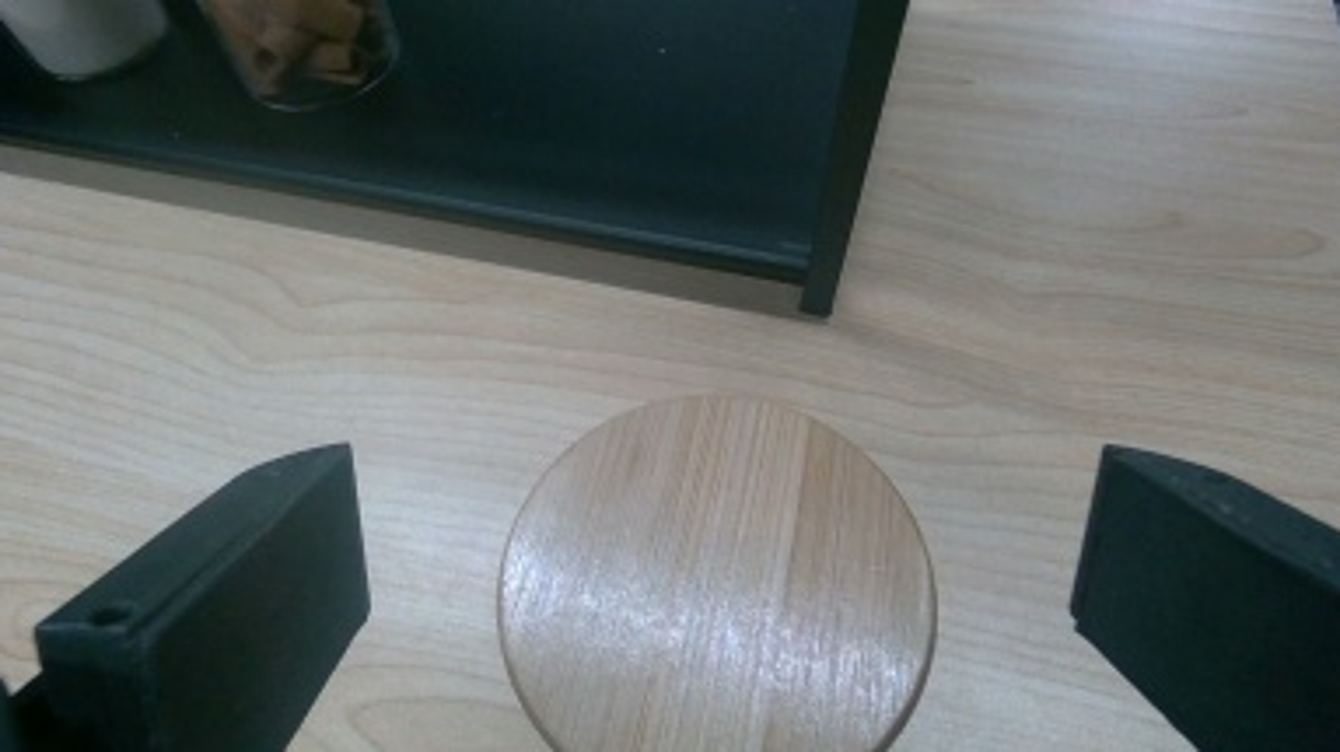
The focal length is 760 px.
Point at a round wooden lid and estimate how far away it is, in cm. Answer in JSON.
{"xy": [715, 617], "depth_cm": 11.4}
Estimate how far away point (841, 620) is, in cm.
11.2
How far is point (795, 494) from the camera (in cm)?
12.3
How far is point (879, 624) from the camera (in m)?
0.112
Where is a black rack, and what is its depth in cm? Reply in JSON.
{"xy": [652, 131], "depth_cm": 27.7}
